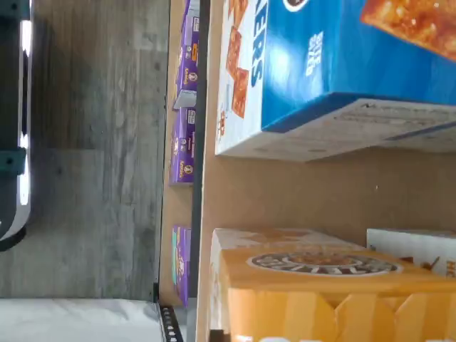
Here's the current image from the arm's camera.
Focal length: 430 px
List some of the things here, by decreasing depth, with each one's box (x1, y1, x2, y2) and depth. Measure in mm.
purple box: [172, 226, 191, 307], 813 mm
purple box: [174, 10, 200, 110], 795 mm
purple box: [170, 108, 196, 185], 786 mm
white box: [367, 229, 456, 277], 269 mm
blue cracker box: [216, 0, 456, 161], 156 mm

